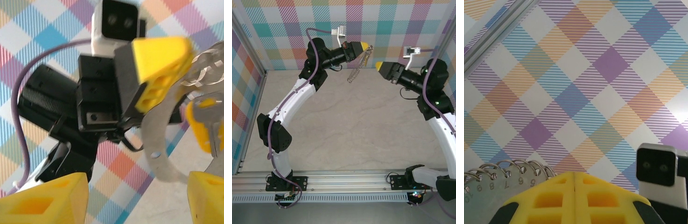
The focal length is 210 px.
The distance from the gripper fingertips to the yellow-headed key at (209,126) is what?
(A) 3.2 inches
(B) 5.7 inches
A
